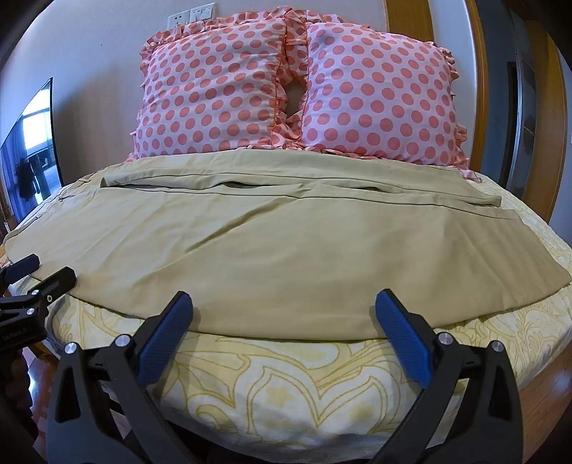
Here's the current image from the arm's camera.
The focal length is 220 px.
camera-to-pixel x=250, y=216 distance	20.5 cm
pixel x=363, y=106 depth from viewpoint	37.4 cm
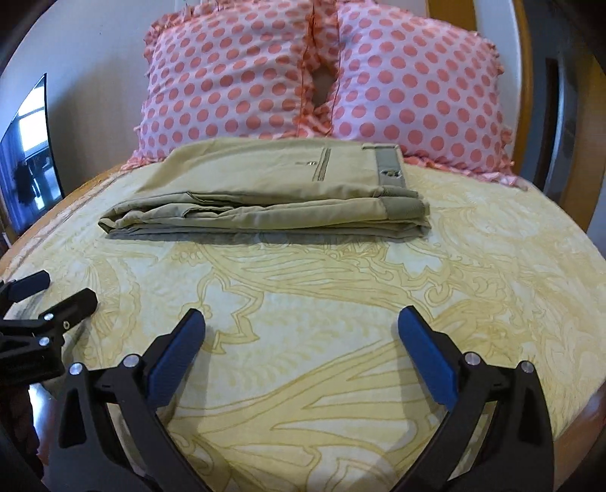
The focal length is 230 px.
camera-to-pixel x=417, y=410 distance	7.3 cm
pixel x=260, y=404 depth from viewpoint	8.1 cm
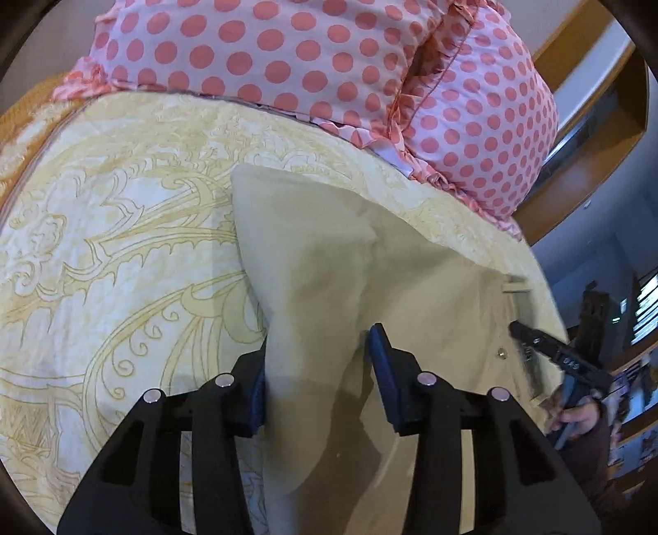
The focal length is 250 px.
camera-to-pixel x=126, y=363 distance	8.0 cm
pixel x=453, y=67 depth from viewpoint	28.8 cm
